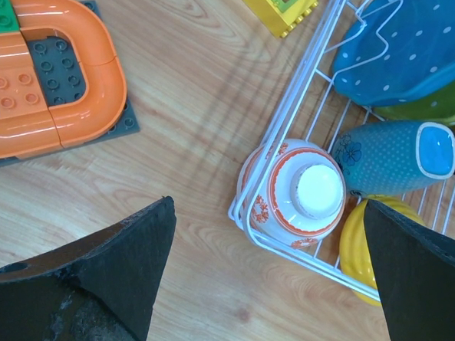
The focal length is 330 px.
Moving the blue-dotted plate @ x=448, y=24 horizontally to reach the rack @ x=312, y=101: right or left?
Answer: left
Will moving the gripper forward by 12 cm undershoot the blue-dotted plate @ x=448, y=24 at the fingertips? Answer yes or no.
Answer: yes
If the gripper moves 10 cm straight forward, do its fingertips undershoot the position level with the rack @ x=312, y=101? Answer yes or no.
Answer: yes
